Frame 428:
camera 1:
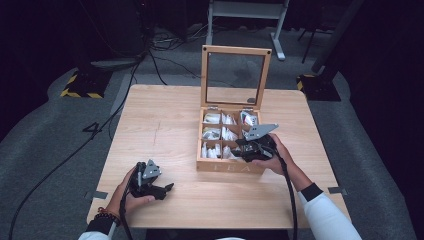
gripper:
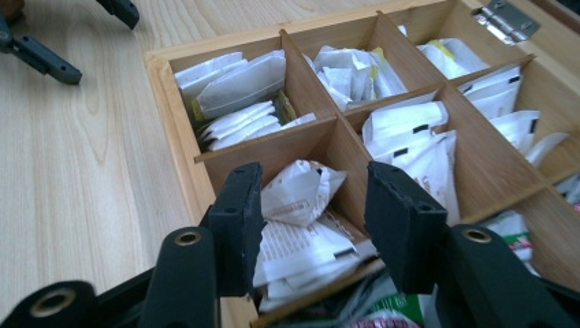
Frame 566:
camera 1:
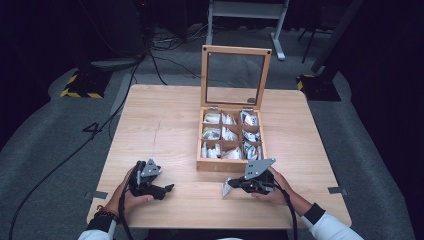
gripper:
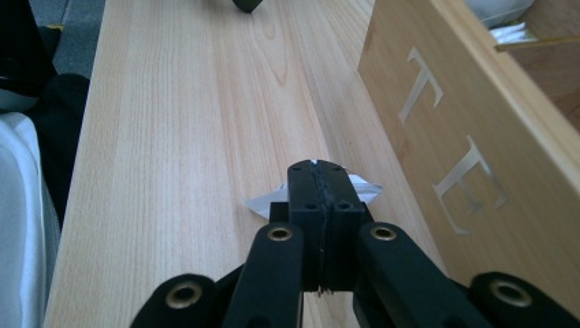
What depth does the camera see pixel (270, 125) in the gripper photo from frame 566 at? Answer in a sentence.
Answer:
From the lens, pixel (270, 125) in the gripper photo from frame 566 is about 17.9 centimeters away.
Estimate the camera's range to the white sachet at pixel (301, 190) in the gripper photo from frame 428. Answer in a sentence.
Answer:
The distance from the camera to the white sachet at pixel (301, 190) in the gripper photo from frame 428 is 13.8 centimeters.
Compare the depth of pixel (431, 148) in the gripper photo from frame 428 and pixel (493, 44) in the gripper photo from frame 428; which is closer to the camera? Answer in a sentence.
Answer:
Between pixel (493, 44) in the gripper photo from frame 428 and pixel (431, 148) in the gripper photo from frame 428, the nearer to the camera turns out to be pixel (431, 148) in the gripper photo from frame 428.
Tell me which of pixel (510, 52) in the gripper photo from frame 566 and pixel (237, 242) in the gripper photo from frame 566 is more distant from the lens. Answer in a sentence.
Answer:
Comparing how far pixel (510, 52) in the gripper photo from frame 566 and pixel (237, 242) in the gripper photo from frame 566 are from the camera, the farther is pixel (237, 242) in the gripper photo from frame 566.
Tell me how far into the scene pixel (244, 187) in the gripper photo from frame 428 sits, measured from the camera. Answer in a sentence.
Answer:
Seen from the camera, pixel (244, 187) in the gripper photo from frame 428 lies at a depth of 8.3 centimeters.
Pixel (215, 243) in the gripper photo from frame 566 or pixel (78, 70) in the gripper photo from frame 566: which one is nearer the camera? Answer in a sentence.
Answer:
Of pixel (78, 70) in the gripper photo from frame 566 and pixel (215, 243) in the gripper photo from frame 566, the one nearer the lens is pixel (215, 243) in the gripper photo from frame 566.
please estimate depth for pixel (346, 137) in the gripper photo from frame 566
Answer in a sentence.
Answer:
Measured from the camera, pixel (346, 137) in the gripper photo from frame 566 is 17.5 centimeters away.
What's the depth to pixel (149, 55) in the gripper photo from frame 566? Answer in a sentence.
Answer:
The range from the camera to pixel (149, 55) in the gripper photo from frame 566 is 21.0 centimeters.
